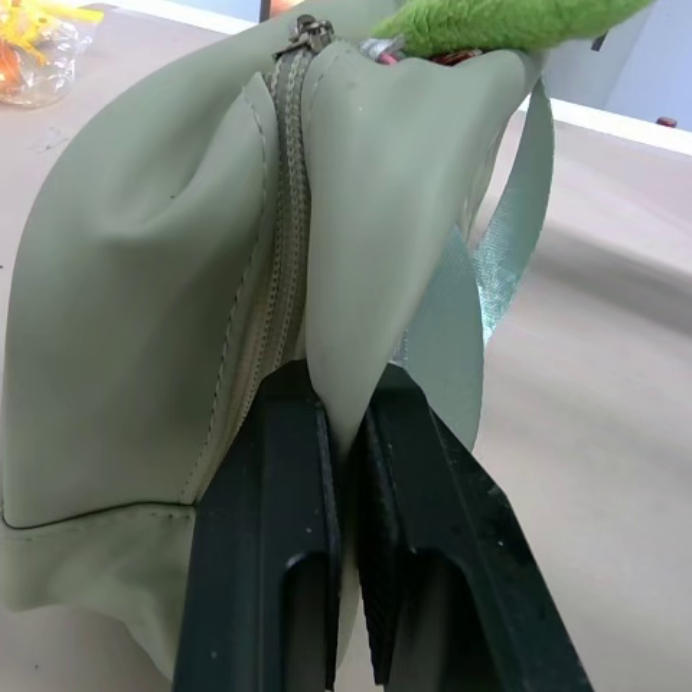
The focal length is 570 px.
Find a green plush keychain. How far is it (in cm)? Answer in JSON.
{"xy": [436, 28], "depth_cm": 10.6}
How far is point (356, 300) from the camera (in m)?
0.075
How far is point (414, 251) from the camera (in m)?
0.073
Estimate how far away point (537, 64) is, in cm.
10.4
